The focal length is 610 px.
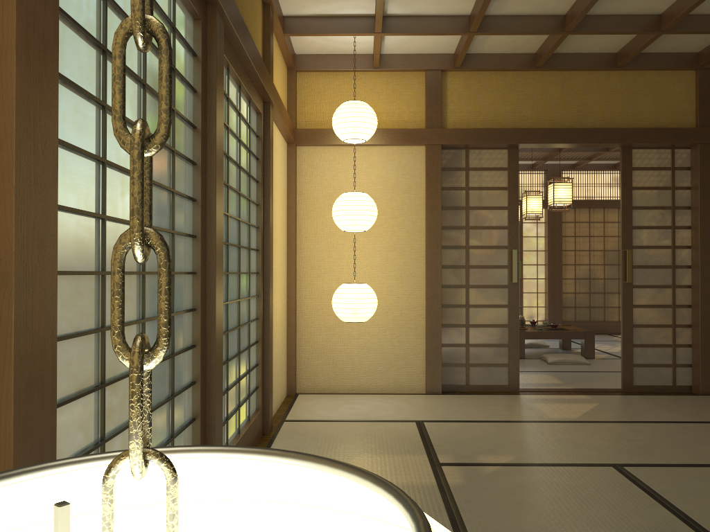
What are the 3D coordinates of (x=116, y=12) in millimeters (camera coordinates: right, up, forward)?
(-676, 719, 1744)

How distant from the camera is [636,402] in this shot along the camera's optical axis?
16.7ft

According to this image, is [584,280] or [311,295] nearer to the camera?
[311,295]

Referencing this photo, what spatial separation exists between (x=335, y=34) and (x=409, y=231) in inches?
70.8

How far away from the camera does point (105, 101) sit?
5.39 feet

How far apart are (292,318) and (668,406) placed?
10.4ft

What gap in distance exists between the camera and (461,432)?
13.5 ft

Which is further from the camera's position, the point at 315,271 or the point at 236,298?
the point at 315,271

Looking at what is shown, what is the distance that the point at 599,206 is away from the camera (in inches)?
424

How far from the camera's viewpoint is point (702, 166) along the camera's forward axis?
215 inches

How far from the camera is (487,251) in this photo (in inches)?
223

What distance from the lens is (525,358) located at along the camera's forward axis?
7710 mm

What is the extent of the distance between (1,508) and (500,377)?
18.5ft

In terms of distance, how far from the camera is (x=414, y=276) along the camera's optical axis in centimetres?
553

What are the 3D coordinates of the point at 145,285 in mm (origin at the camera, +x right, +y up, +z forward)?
(-672, -61, 1978)

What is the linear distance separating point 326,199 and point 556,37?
91.2 inches

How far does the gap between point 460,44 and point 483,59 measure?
0.46 metres

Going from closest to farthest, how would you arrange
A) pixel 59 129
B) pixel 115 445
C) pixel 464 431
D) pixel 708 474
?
1. pixel 59 129
2. pixel 115 445
3. pixel 708 474
4. pixel 464 431

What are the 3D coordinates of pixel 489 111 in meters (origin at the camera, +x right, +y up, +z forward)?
(1.21, 1.40, 5.54)

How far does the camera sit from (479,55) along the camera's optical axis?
18.0 feet

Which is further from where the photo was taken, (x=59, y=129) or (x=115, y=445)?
(x=115, y=445)

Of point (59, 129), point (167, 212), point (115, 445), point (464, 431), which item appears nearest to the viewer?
point (59, 129)

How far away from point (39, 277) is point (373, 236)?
14.5 feet
